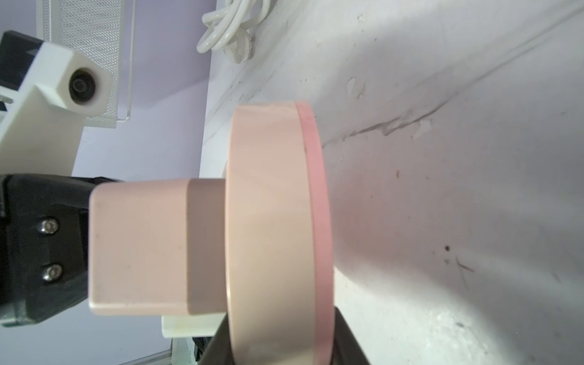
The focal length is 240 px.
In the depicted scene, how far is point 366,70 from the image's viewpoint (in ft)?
0.476

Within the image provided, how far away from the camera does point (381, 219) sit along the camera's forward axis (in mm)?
133

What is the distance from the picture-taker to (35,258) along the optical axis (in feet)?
0.378

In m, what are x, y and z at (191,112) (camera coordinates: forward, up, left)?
(0.482, 0.132, 0.206)

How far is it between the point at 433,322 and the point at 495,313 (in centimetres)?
2.4

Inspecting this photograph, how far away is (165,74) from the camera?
443 millimetres

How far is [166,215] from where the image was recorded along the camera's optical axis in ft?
0.267

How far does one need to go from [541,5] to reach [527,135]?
0.041m

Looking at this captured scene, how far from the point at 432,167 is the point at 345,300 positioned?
0.289 feet

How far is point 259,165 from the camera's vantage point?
0.072 meters

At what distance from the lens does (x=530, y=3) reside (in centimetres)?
9.0

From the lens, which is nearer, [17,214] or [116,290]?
[116,290]

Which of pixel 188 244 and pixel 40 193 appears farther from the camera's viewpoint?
pixel 40 193

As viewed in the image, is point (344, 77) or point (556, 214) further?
point (344, 77)

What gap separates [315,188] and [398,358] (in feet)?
0.346

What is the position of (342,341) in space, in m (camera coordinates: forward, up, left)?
(0.076, -0.046, -0.015)

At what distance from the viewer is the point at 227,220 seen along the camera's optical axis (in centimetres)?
6.7

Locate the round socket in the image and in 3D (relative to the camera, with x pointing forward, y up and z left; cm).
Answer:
(276,234), at (6.6, -1.3, 0.5)
